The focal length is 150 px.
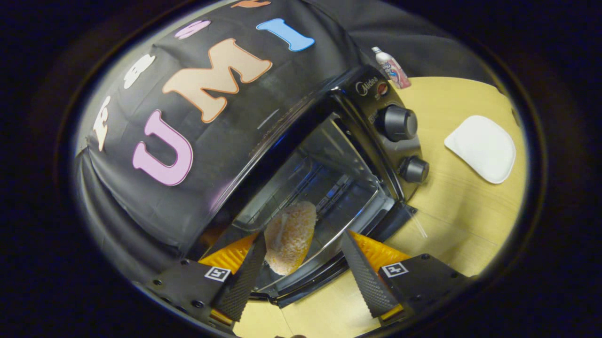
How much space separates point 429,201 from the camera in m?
0.160

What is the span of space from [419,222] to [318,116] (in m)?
0.193

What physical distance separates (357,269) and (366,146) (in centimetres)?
11.0

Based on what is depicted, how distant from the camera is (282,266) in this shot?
0.124m

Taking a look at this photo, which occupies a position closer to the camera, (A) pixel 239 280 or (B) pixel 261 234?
(A) pixel 239 280

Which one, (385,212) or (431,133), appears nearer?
(385,212)

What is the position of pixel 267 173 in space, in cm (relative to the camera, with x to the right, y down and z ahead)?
(-2.2, -0.1, 9.2)

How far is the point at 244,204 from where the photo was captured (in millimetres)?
93

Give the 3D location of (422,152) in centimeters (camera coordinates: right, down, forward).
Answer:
(21.4, -4.8, 21.6)

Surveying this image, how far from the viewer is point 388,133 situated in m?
0.107

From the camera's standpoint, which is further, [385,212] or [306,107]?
[385,212]

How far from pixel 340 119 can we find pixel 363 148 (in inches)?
1.36

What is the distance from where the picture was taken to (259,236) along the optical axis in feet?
0.423

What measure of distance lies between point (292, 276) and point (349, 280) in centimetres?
8.0

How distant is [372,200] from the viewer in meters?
0.185

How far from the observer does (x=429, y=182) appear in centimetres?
17.7

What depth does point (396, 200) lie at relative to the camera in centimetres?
16.5

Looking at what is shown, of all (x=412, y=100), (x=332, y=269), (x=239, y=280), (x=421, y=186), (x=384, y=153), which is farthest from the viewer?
(x=412, y=100)

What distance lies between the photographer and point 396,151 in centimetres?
12.3

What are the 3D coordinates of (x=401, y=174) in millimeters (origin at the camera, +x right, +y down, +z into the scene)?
(103, 0, 140)

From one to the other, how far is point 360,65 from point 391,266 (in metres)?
0.158

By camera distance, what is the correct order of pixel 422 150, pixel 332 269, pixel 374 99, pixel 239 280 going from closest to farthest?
pixel 239 280, pixel 374 99, pixel 332 269, pixel 422 150

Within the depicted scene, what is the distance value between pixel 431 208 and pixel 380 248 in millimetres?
126
